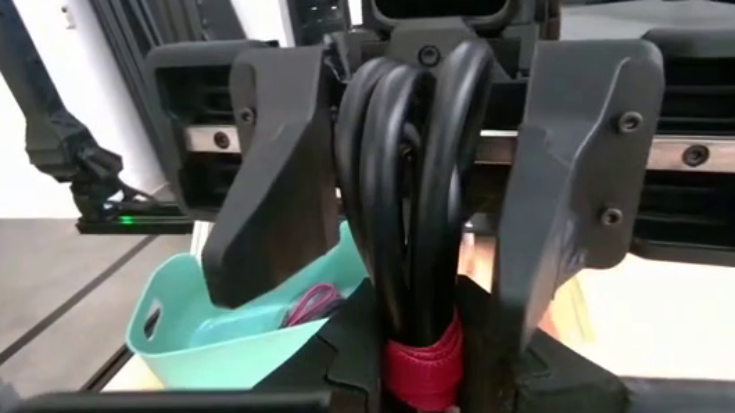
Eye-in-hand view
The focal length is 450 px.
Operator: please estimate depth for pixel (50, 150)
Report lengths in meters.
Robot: 0.603 m.
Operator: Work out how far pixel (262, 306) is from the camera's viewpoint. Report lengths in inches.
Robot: 17.6 in.
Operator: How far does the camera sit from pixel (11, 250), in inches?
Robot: 99.6 in.
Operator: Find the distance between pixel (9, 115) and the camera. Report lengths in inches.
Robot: 98.9 in.
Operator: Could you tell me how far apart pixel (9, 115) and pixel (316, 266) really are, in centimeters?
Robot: 289.5 cm.
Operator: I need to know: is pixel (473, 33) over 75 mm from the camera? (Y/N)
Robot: Y.
